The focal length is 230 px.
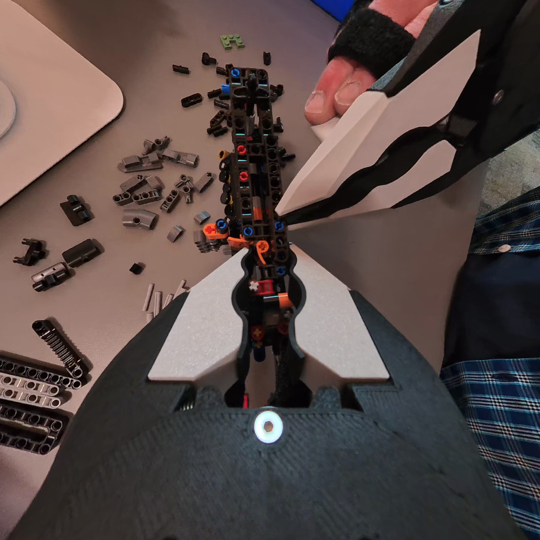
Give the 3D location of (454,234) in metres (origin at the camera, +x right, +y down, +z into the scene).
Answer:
(0.231, -0.044, 0.284)

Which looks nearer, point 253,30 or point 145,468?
point 145,468

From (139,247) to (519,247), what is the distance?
1.265ft

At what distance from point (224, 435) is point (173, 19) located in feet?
1.298

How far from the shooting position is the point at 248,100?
13.7 centimetres

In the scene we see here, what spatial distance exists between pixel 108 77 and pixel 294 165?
209mm

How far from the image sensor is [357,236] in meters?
0.256

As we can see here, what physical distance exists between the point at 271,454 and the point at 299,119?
31.3 centimetres

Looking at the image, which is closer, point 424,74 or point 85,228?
point 424,74

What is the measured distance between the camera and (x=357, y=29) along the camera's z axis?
0.330ft

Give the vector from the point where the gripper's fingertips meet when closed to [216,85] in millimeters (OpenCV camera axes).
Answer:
(-60, -192, 103)

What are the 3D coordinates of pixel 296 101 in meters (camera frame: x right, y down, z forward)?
(0.032, -0.203, 0.273)

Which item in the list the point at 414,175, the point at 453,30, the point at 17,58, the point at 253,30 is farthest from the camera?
the point at 253,30

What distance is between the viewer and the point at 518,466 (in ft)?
0.584

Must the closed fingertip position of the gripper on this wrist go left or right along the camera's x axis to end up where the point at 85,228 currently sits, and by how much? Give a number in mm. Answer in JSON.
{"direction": "left", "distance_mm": 165}

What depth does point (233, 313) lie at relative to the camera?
0.273ft

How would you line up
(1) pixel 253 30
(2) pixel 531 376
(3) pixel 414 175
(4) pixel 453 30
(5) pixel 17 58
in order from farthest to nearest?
(1) pixel 253 30
(5) pixel 17 58
(2) pixel 531 376
(3) pixel 414 175
(4) pixel 453 30

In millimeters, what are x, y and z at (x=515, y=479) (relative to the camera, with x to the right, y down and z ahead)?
(194, 166, 179)

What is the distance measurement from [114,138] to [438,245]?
375 millimetres

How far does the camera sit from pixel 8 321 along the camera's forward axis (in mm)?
179

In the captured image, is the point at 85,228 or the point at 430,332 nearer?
the point at 85,228

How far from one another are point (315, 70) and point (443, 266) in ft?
0.951

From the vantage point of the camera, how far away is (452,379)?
238 mm

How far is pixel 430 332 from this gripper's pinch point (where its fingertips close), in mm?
222

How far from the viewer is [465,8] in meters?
0.080

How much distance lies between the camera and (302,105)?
0.273 meters

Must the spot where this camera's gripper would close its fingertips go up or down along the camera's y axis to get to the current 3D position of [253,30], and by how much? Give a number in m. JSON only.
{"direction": "up", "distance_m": 0.279}
